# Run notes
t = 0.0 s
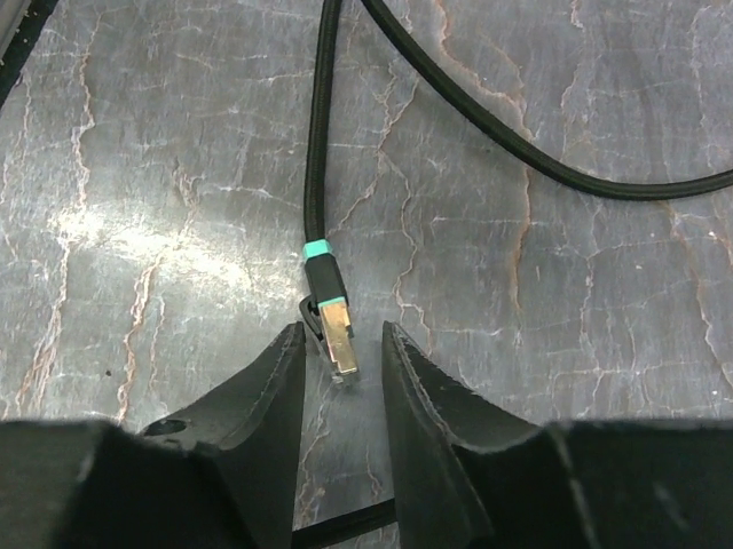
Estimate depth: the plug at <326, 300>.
14.2 cm
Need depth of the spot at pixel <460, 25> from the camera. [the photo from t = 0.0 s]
19.6 cm
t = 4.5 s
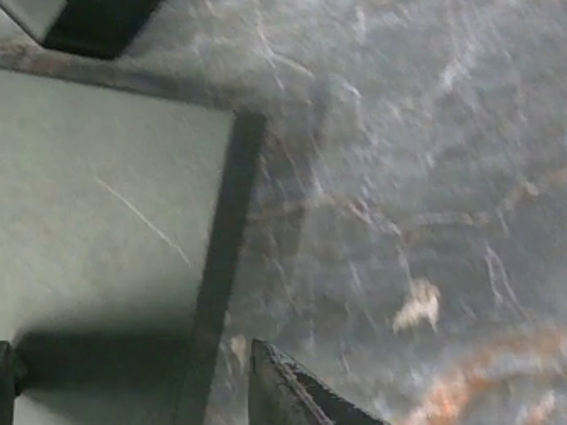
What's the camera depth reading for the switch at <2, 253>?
14.0 cm
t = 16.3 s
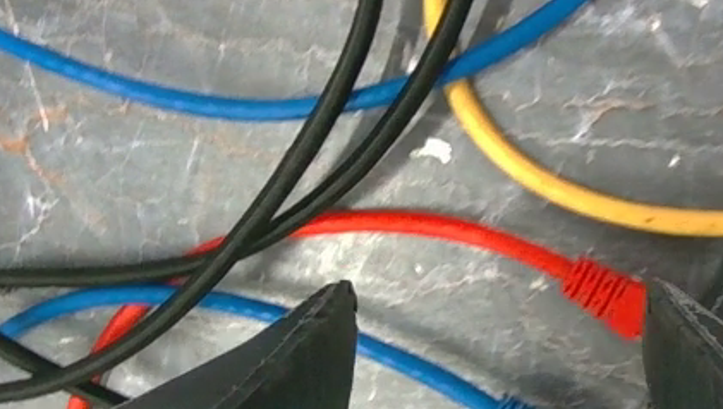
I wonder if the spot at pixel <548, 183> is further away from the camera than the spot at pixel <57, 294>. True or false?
False
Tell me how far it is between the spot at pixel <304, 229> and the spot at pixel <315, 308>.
8.9 cm
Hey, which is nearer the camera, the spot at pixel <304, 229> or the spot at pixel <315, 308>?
The spot at pixel <315, 308>
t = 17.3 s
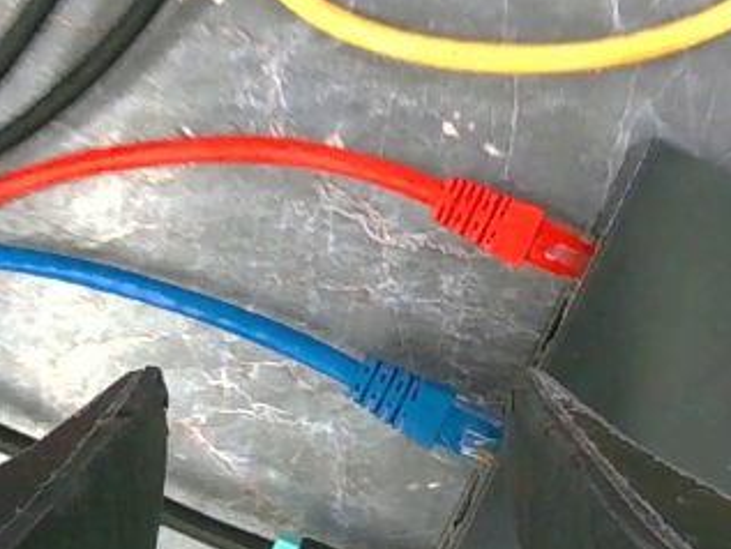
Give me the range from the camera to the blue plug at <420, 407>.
21.4 cm
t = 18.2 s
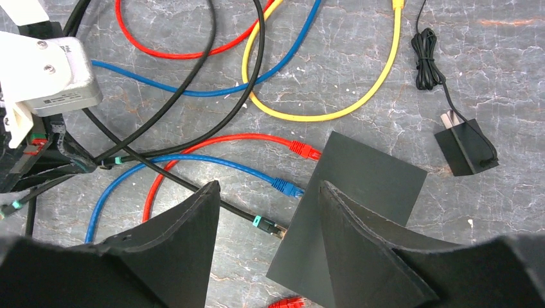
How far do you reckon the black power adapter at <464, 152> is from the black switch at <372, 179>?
8.6 cm
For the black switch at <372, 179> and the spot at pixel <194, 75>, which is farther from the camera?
The spot at pixel <194, 75>
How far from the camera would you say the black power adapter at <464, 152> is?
25.5 cm
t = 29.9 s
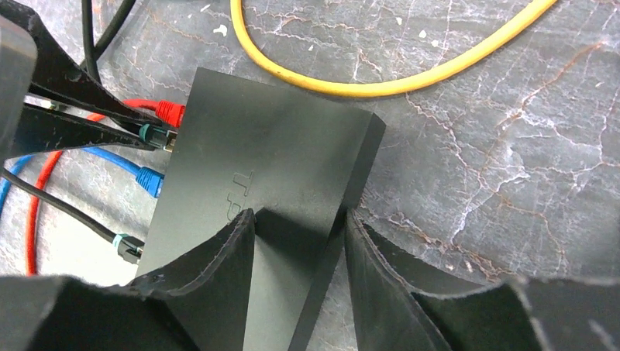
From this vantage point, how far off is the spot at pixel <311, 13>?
17.6 cm
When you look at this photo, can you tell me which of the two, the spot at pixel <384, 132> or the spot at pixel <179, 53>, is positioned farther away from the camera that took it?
The spot at pixel <179, 53>
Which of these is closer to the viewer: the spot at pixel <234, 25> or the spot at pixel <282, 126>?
The spot at pixel <282, 126>
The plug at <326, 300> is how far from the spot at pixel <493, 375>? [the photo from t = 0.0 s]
6.5 cm
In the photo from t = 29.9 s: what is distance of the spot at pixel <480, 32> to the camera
14.1 cm
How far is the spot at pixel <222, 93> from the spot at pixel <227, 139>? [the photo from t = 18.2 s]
5.4 cm
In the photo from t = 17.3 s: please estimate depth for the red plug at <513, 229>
20.9 cm
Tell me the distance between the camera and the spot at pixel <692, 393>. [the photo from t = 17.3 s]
20.0 cm
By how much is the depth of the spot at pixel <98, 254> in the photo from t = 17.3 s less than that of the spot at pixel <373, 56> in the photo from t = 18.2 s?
7.6 cm
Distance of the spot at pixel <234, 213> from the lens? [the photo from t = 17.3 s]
23.1 cm
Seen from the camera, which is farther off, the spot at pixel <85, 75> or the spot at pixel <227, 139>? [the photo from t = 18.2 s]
The spot at pixel <227, 139>
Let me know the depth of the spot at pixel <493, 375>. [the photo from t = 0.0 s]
16.7 cm
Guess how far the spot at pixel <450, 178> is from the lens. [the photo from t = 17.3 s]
21.5 cm
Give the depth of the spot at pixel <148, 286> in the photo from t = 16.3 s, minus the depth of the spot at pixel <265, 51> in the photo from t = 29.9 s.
4.7 cm
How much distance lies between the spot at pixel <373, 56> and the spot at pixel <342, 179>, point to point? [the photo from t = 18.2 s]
14.7 cm
